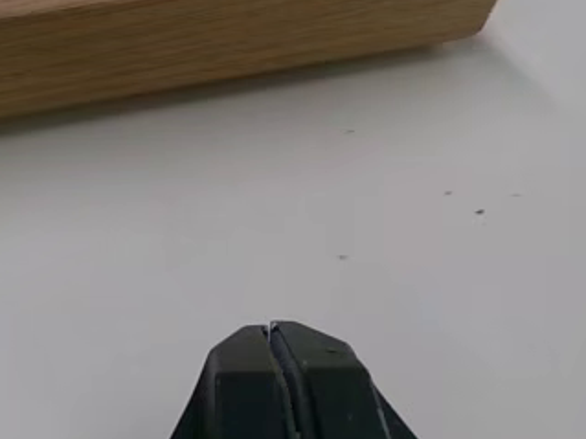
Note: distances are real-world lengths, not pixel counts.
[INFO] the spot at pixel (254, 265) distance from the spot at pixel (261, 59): 46 mm.
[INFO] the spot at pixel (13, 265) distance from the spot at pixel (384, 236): 69 mm.
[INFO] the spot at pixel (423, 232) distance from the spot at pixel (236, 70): 50 mm.
